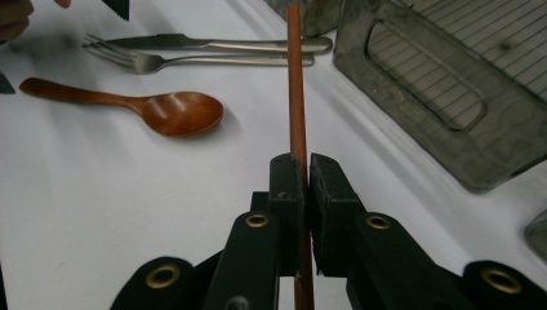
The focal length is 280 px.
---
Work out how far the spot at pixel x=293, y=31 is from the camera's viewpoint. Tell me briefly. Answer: The depth is 0.13 metres.
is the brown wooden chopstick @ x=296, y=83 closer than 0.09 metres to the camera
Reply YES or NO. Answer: NO
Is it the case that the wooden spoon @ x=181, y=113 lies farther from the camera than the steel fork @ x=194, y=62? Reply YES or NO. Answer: NO
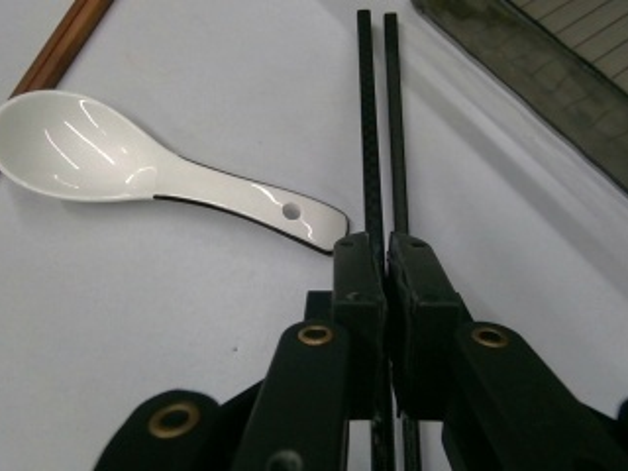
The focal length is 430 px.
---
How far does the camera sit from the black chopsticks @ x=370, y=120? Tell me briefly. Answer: Depth: 0.17 metres.
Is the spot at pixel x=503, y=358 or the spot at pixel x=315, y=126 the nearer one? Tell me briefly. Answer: The spot at pixel x=503, y=358 is closer.
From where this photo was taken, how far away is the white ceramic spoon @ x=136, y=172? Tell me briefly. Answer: Maybe 0.16 metres.
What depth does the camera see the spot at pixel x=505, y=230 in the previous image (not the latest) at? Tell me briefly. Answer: The depth is 0.17 metres.
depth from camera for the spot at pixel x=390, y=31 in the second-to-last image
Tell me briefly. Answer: It's 0.17 metres away.
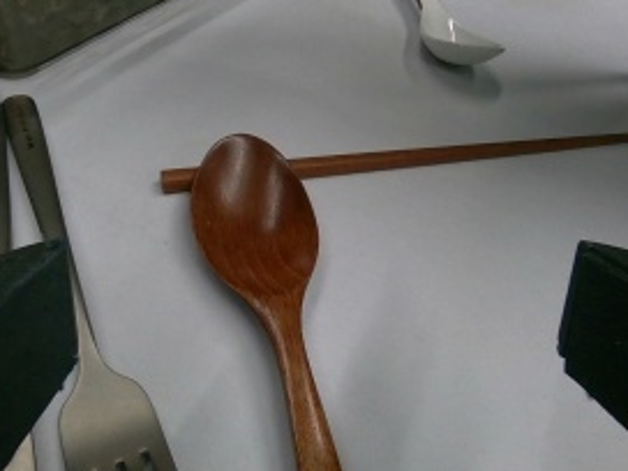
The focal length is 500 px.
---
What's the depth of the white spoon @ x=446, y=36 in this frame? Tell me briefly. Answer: Depth: 0.28 metres.
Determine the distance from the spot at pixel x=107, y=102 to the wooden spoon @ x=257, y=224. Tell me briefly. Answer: Around 0.10 metres, point to point.
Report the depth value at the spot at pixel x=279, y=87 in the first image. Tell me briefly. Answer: Depth: 0.23 metres.
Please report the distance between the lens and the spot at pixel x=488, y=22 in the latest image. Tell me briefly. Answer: It's 0.34 metres away.
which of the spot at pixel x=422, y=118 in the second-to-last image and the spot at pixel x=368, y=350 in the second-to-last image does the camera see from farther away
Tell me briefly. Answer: The spot at pixel x=422, y=118 in the second-to-last image is deeper.
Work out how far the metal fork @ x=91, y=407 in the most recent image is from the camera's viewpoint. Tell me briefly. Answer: Somewhere near 0.12 metres.
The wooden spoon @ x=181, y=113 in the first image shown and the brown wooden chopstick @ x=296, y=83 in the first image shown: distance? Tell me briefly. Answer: Around 0.12 metres, point to point.
